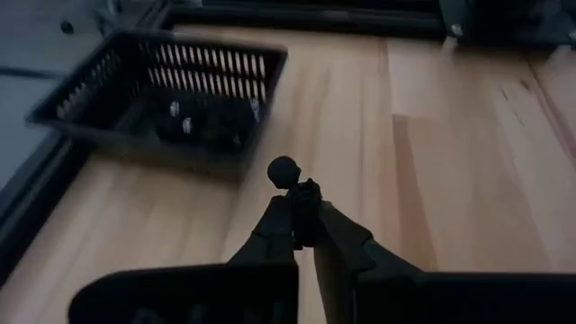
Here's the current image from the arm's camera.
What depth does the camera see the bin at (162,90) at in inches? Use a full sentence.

The bin at (162,90) sits 10.9 inches from the camera.

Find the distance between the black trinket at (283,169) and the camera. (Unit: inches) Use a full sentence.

The camera sees the black trinket at (283,169) at a depth of 4.2 inches.

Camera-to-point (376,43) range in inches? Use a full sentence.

Point (376,43) sits 12.4 inches from the camera.

